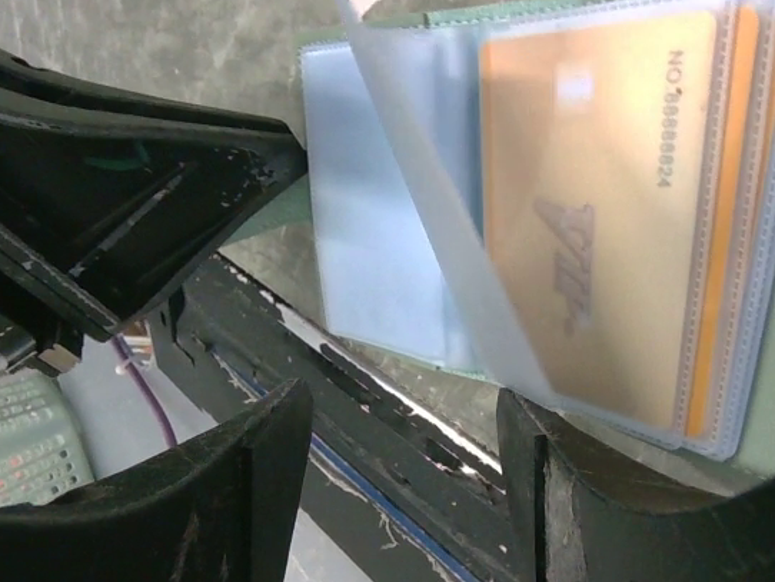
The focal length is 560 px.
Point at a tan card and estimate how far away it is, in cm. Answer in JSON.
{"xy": [594, 112], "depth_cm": 11.6}
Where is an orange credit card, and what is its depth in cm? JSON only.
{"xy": [749, 23], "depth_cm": 9.4}
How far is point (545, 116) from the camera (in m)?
0.12
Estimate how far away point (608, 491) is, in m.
0.08
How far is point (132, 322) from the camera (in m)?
0.17
